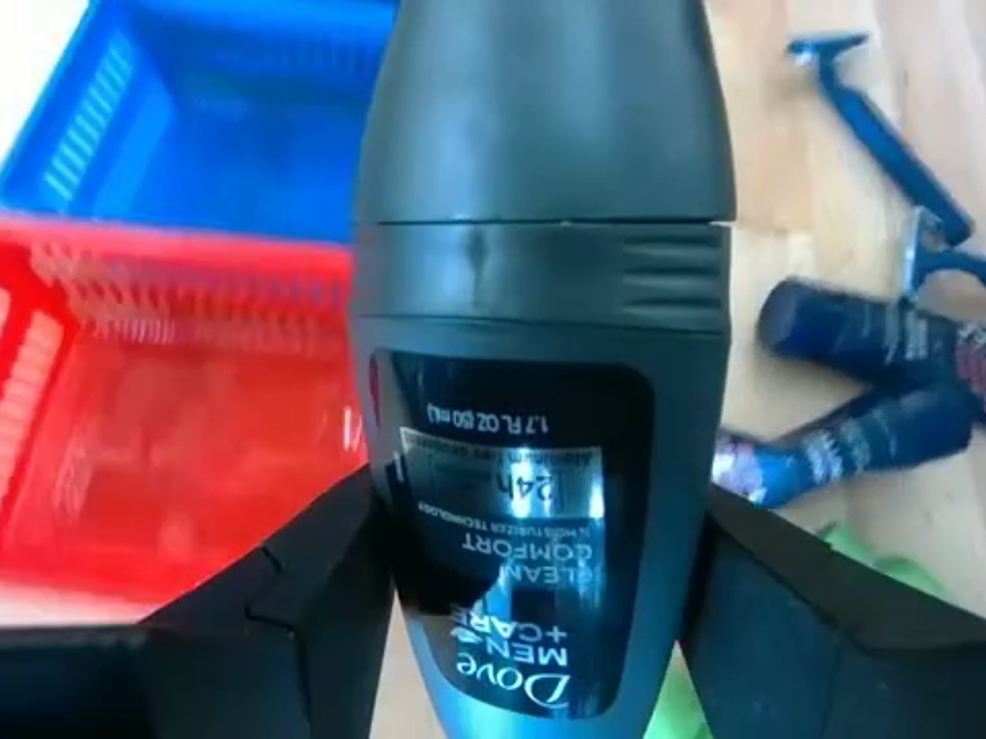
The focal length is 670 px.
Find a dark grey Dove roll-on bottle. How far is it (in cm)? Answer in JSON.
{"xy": [531, 308], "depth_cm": 6.6}
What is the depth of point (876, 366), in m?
0.241
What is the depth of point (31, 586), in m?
0.189
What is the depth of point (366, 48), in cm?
26.6
